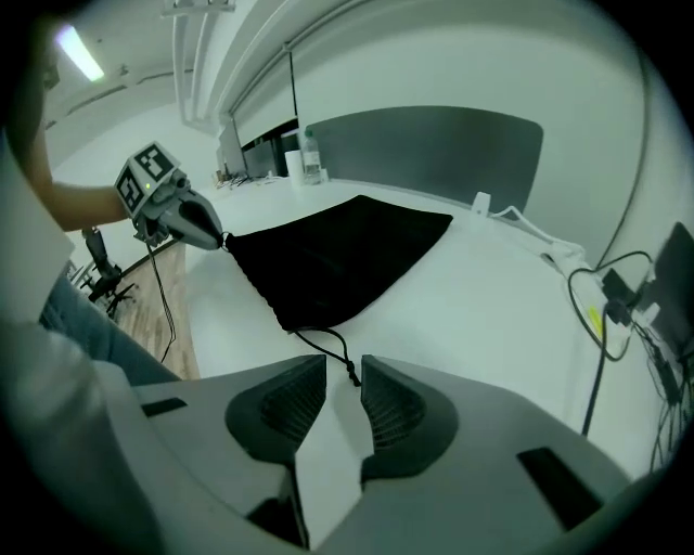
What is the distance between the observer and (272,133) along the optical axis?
126.5cm

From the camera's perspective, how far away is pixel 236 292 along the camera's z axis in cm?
19.0

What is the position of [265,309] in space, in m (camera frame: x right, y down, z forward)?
(-0.089, 0.036, 0.167)

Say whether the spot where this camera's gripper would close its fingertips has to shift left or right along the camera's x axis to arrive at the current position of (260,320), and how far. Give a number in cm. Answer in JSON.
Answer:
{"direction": "left", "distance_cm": 8.3}

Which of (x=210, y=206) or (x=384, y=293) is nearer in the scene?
(x=384, y=293)

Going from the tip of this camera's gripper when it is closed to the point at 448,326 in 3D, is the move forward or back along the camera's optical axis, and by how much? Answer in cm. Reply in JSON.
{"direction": "forward", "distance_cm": 3.1}

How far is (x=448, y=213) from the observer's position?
0.343 meters

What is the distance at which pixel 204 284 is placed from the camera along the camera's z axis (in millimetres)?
205

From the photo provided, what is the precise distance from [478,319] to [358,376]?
13.2 cm

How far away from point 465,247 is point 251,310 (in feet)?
1.052

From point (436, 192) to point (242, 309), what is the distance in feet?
1.688

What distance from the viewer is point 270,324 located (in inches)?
6.01

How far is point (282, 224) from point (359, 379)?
33.2 cm

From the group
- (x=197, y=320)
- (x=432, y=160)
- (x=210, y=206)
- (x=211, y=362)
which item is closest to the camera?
(x=211, y=362)

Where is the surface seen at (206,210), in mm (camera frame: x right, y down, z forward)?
(-241, -113, 220)

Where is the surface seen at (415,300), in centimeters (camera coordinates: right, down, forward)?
(7.2, 2.5, 16.4)

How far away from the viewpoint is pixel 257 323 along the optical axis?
154 millimetres

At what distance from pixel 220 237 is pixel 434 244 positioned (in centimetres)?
34.6

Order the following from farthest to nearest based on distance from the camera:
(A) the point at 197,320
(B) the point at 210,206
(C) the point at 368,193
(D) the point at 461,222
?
1. (C) the point at 368,193
2. (D) the point at 461,222
3. (B) the point at 210,206
4. (A) the point at 197,320

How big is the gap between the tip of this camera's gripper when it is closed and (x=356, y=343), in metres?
0.033

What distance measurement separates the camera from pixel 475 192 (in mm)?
323

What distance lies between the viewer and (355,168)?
0.538 meters

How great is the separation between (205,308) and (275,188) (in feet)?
2.324

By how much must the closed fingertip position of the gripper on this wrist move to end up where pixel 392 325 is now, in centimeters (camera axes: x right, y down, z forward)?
(4.8, -0.8, 3.8)

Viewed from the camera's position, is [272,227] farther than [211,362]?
Yes

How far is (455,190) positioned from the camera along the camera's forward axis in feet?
1.167
